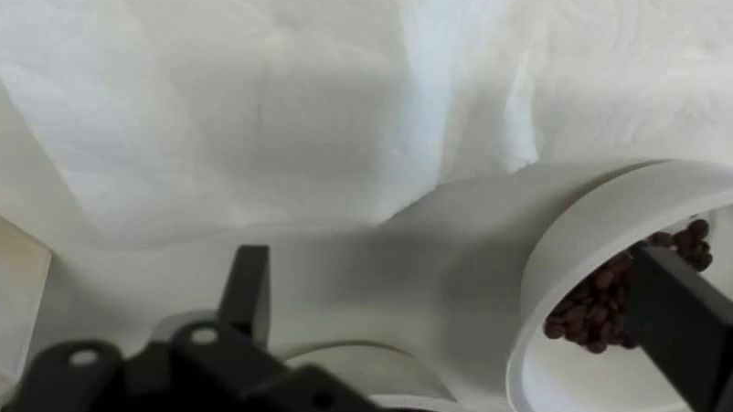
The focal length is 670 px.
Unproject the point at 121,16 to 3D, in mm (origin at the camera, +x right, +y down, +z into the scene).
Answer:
(-70, -54, 186)

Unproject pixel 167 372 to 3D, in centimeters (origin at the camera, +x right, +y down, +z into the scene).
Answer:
(-3.3, 2.8, 10.9)

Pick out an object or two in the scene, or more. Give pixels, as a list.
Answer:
- napkin (280, 47)

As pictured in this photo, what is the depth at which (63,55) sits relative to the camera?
0.189 m

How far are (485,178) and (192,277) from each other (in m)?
0.123

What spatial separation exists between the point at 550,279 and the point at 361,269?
0.257ft

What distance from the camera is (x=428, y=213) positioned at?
0.886 feet

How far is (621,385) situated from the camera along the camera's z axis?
13.49 inches

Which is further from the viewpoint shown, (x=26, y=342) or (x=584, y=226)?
(x=584, y=226)

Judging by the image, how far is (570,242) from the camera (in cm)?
24.7

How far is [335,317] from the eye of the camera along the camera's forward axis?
0.988 ft

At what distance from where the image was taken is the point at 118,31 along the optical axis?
188mm

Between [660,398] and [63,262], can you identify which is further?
[660,398]

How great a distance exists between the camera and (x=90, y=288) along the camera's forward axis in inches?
10.25

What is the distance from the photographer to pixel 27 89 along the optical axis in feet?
0.630

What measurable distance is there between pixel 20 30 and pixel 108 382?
0.129m

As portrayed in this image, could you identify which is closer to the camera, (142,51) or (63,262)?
(142,51)

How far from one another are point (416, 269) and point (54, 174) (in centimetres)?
15.0
